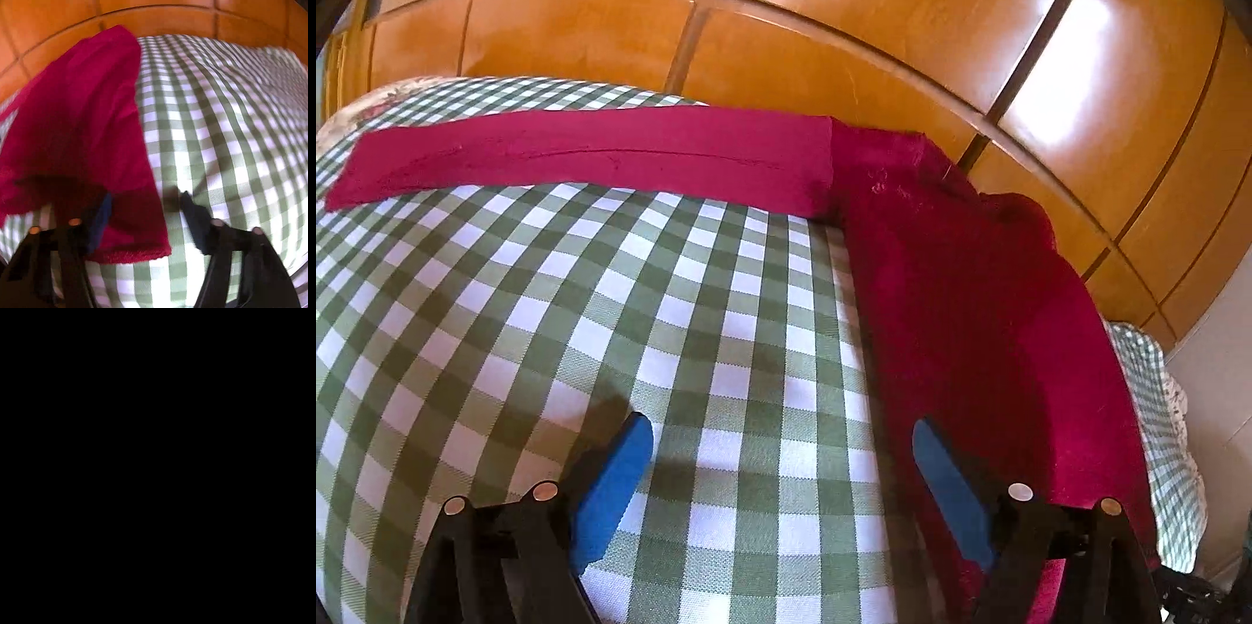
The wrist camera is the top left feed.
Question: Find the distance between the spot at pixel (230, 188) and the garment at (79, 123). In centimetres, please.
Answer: around 16.0 cm

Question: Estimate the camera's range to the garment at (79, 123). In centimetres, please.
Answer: around 13.9 cm

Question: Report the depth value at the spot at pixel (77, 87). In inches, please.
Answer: around 6.4 in

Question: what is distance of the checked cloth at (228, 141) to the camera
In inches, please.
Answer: around 4.9 in

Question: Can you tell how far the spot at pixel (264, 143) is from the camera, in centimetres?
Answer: around 12.6 cm

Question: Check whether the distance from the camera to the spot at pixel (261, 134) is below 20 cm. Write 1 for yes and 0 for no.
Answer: 1

